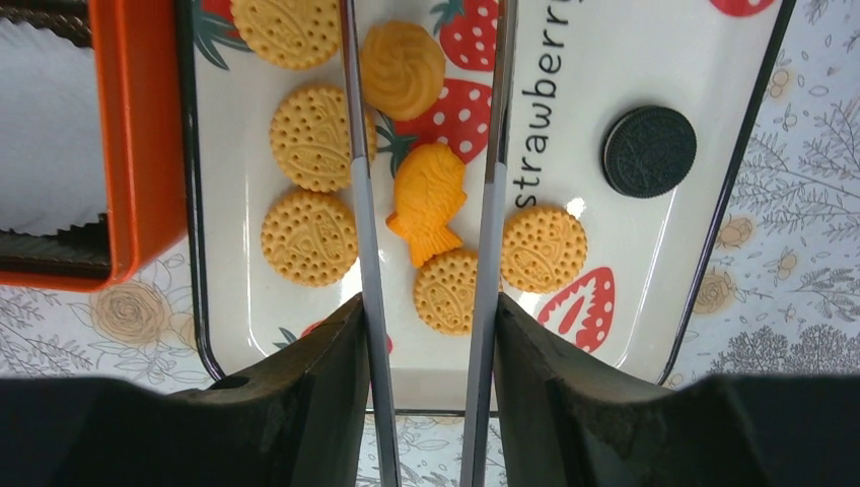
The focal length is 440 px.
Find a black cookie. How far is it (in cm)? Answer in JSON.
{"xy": [649, 146], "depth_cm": 21.6}
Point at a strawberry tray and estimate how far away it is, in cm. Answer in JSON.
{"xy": [614, 56], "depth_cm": 21.0}
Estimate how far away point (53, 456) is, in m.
0.031
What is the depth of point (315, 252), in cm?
21.7
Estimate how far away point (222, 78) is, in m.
0.192
